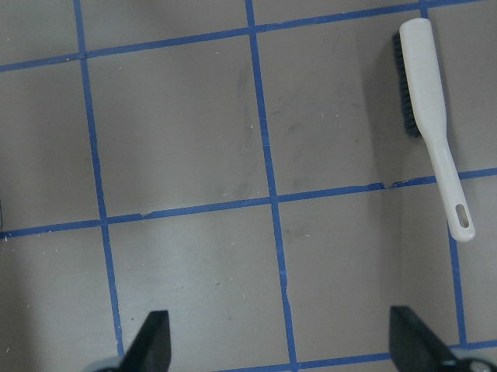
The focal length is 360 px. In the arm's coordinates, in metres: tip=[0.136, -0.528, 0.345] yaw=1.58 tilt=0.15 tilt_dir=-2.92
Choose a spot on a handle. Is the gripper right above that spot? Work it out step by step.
Handle: pixel (461, 226)
Going straight down, the gripper lands at: (269, 238)
Gap right in the image ~ 0.217 m
Gap up in the image ~ 0.019 m
Image right, in the arm's axes = (cos(yaw), sin(yaw)) = (cos(1.58), sin(1.58)) = (-0.009, 1.000)
Image up, in the arm's axes = (-sin(yaw), cos(yaw)) = (-1.000, -0.009)
Move = gap right * image right + gap up * image up = 0.217 * (-0.009, 1.000) + 0.019 * (-1.000, -0.009) = (-0.021, 0.217) m
Goal = tip + move = (0.136, -0.528) + (-0.021, 0.217) = (0.115, -0.311) m
Distance to move = sqrt((-0.021)**2 + 0.217**2) = 0.218 m
Lined up (within 0.02 m)? 0.218 >= 0.02, so no
